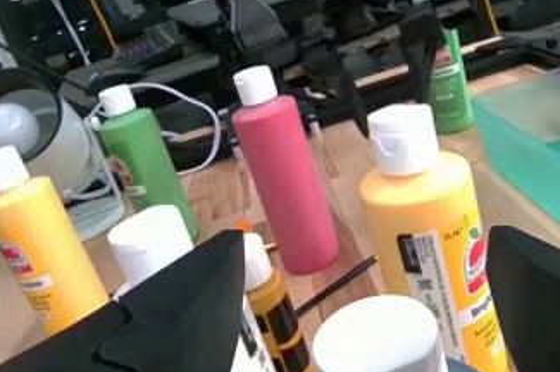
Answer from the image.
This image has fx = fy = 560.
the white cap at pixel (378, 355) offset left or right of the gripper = Right by 0.1 cm.
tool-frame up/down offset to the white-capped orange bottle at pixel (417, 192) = Down by 3.9 cm.
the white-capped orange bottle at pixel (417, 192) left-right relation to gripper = Right.
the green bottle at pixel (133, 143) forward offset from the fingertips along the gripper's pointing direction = 37.7 cm.
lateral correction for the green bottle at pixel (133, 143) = Left.
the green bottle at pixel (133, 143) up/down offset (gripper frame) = Down by 11.4 cm.
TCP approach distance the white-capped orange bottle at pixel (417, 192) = 11.0 cm.
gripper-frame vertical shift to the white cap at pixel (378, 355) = Down by 2.8 cm.
